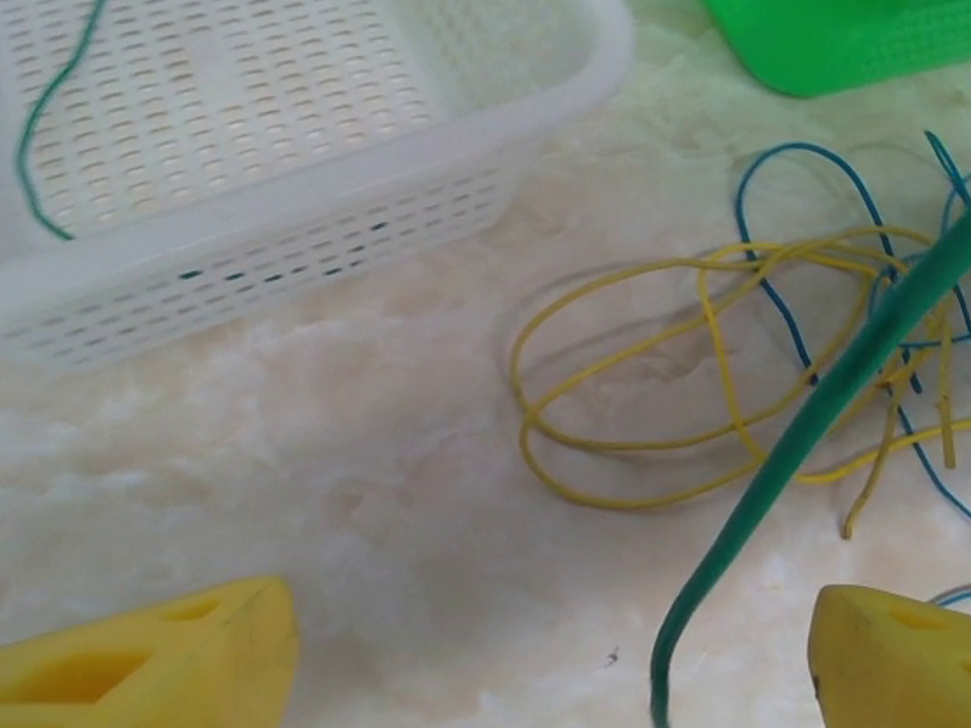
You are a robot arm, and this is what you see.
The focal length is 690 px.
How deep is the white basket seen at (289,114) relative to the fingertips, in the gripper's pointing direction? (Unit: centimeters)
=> Looks like 26.6 cm.
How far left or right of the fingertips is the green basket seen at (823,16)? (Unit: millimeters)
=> Just about 115 mm to the right.
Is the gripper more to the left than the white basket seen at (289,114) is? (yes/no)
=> No
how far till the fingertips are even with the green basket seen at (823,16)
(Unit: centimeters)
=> 25.8 cm forward.
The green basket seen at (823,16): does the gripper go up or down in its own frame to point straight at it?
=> Move the gripper up.
